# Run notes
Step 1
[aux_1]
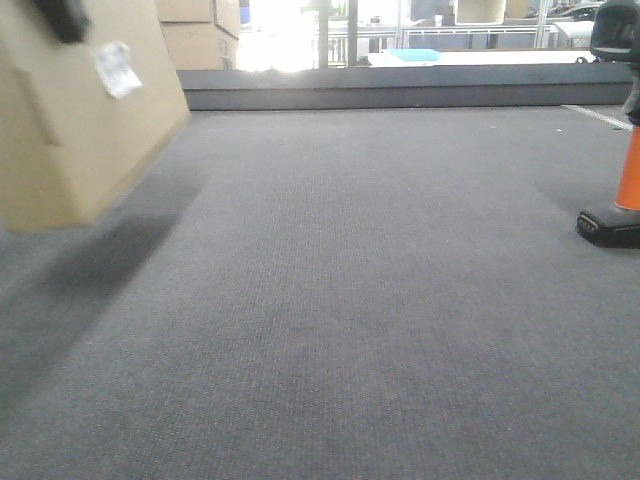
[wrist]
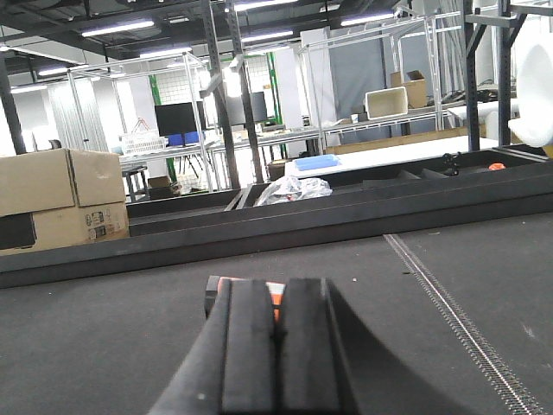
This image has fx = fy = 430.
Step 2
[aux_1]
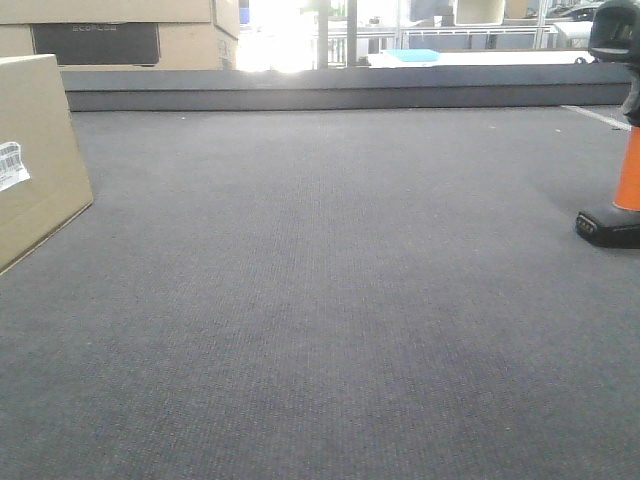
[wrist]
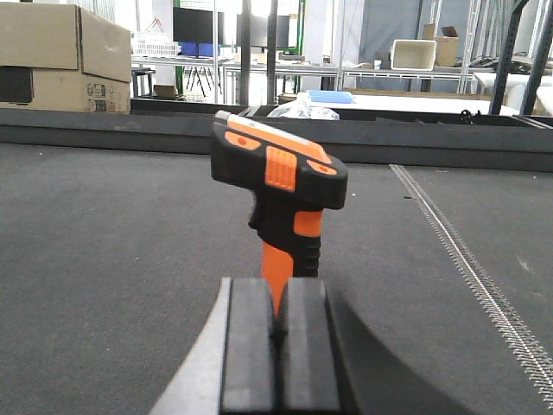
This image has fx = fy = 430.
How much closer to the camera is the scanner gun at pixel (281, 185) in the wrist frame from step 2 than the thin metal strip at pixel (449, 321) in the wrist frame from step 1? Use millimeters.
278 mm
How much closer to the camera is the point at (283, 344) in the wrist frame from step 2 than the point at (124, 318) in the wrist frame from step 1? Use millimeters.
644 mm
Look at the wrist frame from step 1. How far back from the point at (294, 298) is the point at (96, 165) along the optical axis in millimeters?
Approximately 985 mm
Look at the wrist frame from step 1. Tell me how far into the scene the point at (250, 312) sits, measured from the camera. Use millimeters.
Approximately 99 mm
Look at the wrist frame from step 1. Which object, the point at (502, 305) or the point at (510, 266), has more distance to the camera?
The point at (510, 266)
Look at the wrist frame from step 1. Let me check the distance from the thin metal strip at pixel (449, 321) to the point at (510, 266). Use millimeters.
Approximately 195 mm
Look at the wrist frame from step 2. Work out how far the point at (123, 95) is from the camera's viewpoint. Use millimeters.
Approximately 1136 mm
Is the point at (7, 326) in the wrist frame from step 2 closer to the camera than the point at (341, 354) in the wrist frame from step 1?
No
